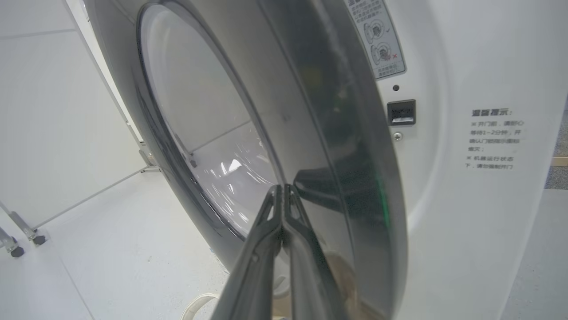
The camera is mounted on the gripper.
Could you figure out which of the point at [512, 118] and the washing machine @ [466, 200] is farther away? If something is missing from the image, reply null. the washing machine @ [466, 200]
